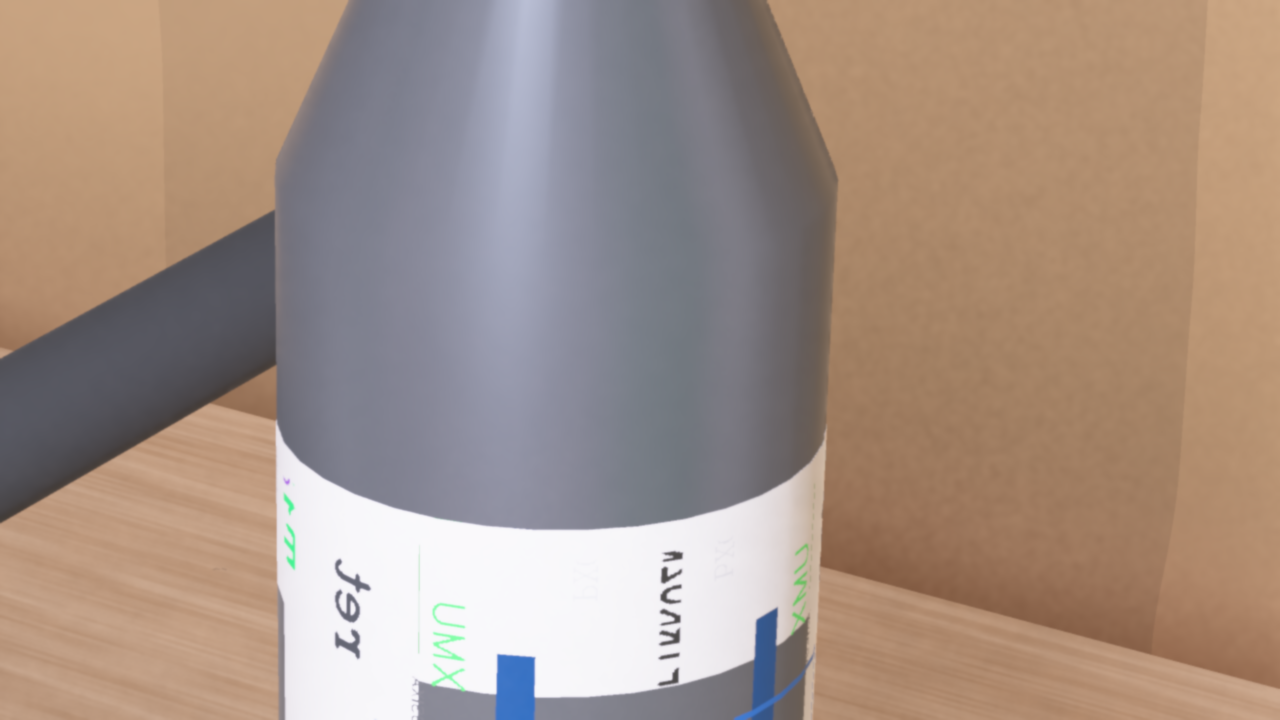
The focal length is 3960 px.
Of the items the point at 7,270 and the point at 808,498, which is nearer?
the point at 808,498

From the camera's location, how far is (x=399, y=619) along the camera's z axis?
0.524 meters

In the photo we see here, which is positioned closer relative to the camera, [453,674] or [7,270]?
[453,674]

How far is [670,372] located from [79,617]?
340mm

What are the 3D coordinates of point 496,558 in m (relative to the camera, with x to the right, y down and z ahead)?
(-0.019, 0.026, 0.516)

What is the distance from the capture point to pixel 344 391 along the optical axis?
518mm

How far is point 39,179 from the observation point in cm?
103.0

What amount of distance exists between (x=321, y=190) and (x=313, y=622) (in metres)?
0.062

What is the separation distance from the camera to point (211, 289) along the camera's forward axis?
2.027 ft

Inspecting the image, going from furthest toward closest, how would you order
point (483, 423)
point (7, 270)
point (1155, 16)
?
point (7, 270), point (1155, 16), point (483, 423)

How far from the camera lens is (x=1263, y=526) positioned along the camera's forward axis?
880mm

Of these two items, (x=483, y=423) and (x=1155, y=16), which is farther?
(x=1155, y=16)

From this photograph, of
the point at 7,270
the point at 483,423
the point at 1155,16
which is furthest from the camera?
the point at 7,270

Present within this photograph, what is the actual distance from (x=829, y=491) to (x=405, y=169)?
0.440 m

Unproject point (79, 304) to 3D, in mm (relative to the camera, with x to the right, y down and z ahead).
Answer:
(-147, -15, 1037)

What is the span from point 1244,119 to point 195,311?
1.022ft

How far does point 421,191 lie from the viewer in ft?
1.653

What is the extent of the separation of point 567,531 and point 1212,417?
389mm

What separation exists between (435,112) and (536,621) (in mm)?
68

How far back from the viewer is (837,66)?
897 millimetres

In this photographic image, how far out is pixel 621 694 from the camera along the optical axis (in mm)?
524

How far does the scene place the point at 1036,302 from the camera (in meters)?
0.891

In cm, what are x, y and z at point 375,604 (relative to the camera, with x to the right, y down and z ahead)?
(-3.5, 3.2, 52.6)
